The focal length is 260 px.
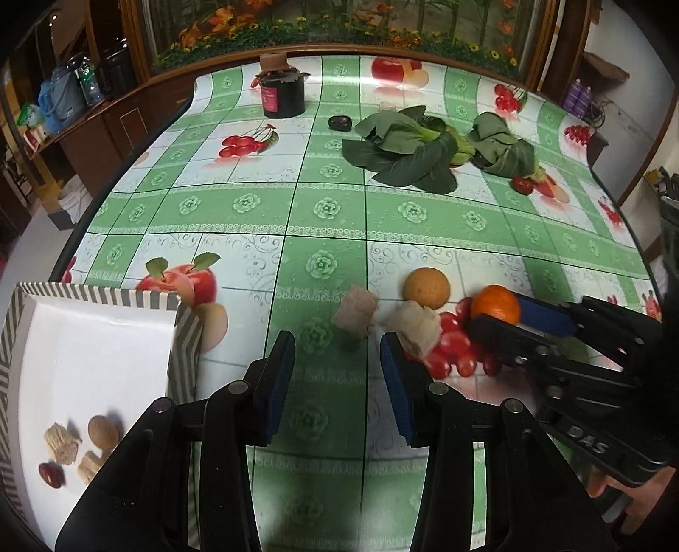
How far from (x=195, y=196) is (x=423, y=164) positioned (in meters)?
0.21

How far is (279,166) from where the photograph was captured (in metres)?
0.23

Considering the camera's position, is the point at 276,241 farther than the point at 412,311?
Yes

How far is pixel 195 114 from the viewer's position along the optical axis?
318mm

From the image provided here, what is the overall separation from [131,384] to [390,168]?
10.32 inches

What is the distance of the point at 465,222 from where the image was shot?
19.8 centimetres

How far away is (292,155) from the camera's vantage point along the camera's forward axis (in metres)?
0.24

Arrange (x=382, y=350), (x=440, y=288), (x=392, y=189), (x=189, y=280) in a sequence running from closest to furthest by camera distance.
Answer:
1. (x=382, y=350)
2. (x=440, y=288)
3. (x=189, y=280)
4. (x=392, y=189)

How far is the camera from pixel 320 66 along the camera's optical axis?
0.31 meters

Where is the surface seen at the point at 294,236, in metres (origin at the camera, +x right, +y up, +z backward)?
(-0.030, 0.029, -0.184)

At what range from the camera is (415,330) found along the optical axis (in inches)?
4.96

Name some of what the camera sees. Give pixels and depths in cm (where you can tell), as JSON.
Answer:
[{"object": "red date", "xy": [523, 185], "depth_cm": 22.3}, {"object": "striped white tray", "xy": [98, 297]}, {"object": "dark jar", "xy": [283, 91], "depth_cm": 25.5}]

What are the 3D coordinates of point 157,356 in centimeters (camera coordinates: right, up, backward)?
(-11.2, -4.9, -13.0)

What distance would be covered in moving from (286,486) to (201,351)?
0.09 m

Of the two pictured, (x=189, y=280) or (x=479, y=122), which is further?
(x=479, y=122)

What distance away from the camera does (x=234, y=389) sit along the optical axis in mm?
76

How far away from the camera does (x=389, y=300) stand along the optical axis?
0.16 metres

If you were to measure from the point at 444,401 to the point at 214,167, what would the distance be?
0.27 metres
